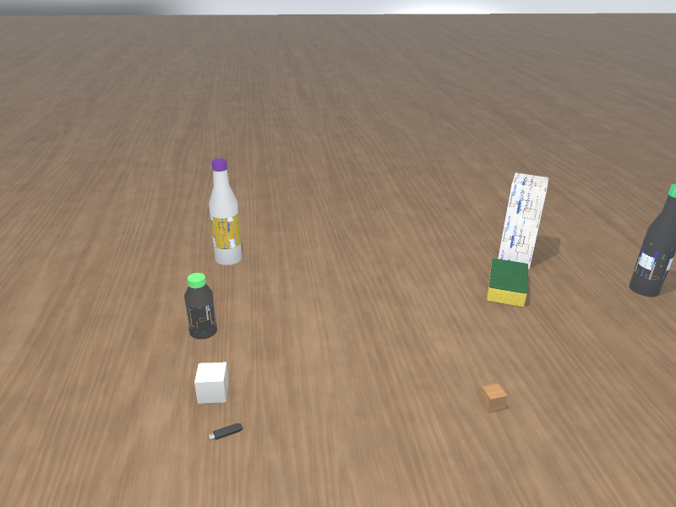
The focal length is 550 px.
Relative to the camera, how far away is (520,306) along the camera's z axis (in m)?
1.098

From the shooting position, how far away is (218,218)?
3.826 ft

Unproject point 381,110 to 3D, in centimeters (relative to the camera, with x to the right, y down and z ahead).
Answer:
(18.2, -59.8, 231.1)

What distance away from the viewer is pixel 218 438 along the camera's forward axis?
2.632 ft

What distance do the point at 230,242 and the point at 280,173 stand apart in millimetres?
543

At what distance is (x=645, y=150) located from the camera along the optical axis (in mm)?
1917

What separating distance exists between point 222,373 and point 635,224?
1130mm

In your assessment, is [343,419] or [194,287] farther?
[194,287]

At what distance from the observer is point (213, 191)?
1155 millimetres

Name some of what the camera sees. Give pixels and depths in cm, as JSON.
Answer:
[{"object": "cube", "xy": [211, 383], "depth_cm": 84.5}, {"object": "sponge", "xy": [508, 282], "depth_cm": 110.6}, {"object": "box", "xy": [523, 217], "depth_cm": 117.5}, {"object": "plug", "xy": [226, 431], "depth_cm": 81.0}]

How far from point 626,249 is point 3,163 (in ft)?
5.900

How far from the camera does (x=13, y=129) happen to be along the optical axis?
202.2cm

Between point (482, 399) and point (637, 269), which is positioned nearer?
point (482, 399)

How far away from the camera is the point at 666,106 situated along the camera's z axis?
2.420 meters

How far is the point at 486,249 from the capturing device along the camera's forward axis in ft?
4.261

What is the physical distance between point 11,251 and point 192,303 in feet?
1.914

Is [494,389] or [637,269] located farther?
[637,269]

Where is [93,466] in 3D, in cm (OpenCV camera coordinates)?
(-33.6, 29.2, 76.1)
